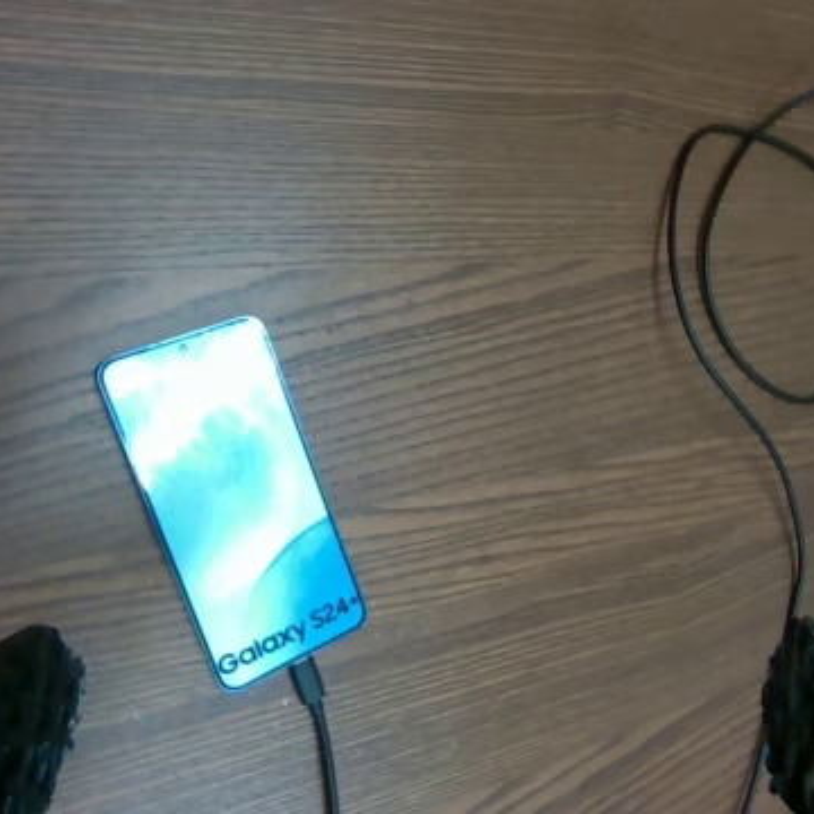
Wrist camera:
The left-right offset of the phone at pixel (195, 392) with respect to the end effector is 104 millimetres left.
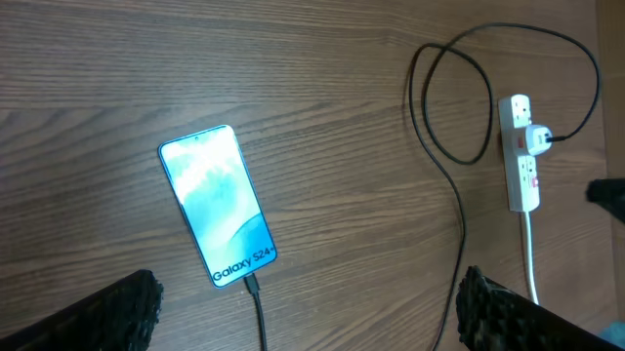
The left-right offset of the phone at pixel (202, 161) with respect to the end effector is 111 millimetres left.
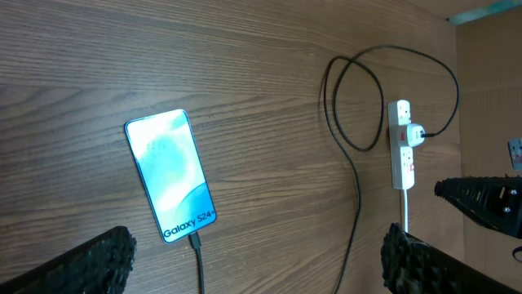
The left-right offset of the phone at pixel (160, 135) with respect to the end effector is 124 millimetres left.
